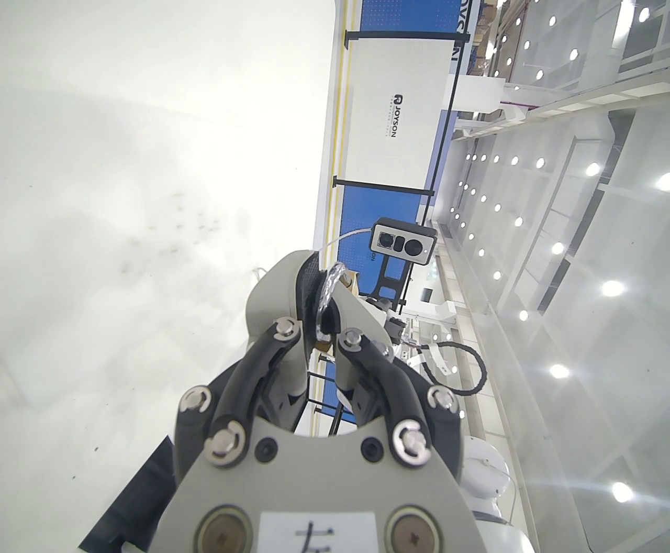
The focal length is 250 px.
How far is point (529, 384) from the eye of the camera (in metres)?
4.375

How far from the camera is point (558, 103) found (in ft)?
12.401

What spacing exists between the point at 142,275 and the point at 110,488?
0.227 meters

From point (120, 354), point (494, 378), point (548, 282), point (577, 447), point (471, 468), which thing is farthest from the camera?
point (494, 378)

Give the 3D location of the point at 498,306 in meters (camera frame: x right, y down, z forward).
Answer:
(3.857, 0.668, 5.533)

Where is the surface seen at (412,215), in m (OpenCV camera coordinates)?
(1.009, -0.721, 2.950)

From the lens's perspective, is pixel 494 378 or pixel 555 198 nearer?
pixel 555 198

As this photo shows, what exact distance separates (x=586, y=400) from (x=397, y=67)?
5067 millimetres

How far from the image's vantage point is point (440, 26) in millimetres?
2103

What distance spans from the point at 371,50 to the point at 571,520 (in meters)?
6.616

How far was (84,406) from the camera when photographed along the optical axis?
0.635 feet

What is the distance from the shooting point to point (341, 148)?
2871mm

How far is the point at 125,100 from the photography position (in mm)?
170

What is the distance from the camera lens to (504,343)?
16.736ft

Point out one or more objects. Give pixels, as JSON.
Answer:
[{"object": "silver shackle", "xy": [331, 285]}]

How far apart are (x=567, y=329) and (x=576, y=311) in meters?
0.324

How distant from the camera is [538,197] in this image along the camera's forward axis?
480.4cm

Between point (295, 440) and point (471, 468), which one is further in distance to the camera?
point (471, 468)
